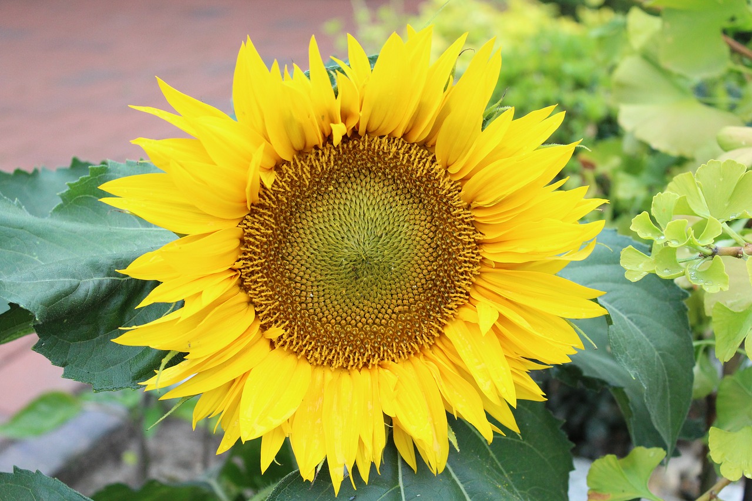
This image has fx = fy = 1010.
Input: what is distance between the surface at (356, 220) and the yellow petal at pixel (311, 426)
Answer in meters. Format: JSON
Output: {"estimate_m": 0.099}
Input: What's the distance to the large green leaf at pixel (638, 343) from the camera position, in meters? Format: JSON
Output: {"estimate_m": 0.481}
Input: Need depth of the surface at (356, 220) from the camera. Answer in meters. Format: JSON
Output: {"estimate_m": 0.480}
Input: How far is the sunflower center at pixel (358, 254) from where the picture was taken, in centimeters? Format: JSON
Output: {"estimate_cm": 47.9}
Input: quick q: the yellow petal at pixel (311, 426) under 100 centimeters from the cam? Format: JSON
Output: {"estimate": true}
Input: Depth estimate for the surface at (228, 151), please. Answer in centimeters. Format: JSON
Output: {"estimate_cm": 42.0}
